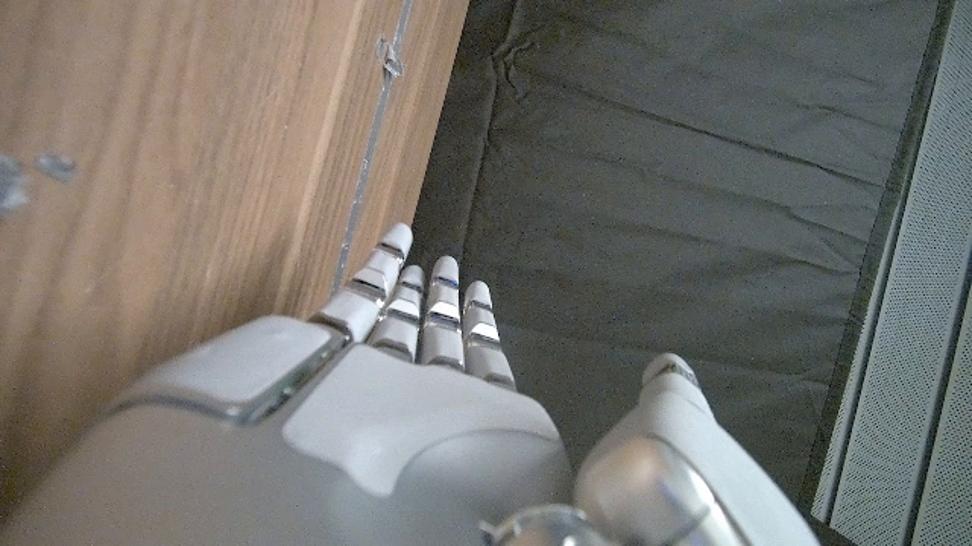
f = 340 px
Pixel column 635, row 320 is 16.6 inches above the table.
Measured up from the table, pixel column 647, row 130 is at 13.7 inches.
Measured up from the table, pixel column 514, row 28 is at 3.2 inches.
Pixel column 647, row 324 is 17.5 inches above the table.
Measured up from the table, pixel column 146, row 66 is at 0.0 inches.
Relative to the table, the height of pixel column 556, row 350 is 11.5 inches.
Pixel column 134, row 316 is 0.0 inches above the table.
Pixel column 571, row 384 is 13.3 inches above the table.
